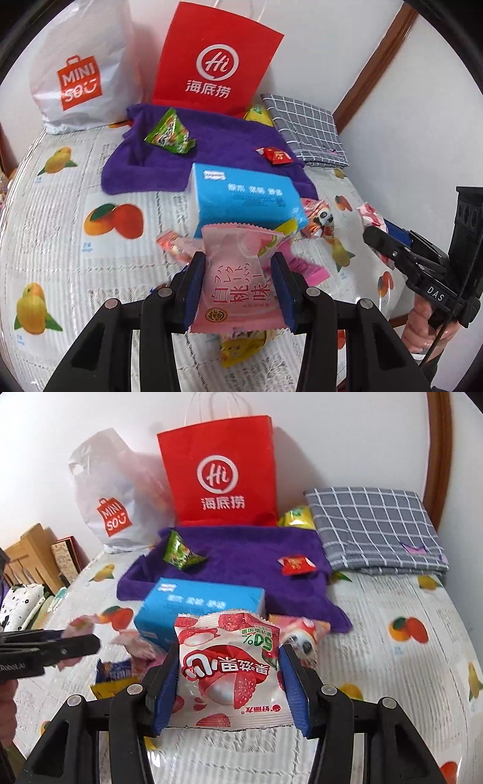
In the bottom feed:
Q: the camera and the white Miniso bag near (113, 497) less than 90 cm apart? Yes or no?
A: yes
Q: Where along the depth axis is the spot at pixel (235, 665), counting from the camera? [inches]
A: approximately 4.0 in
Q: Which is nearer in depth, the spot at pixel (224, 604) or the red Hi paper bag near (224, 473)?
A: the spot at pixel (224, 604)
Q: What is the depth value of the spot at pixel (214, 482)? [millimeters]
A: approximately 399 mm
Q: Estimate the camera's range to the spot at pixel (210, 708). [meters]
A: approximately 0.090 m
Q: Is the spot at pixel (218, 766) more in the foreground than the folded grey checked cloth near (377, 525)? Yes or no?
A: yes
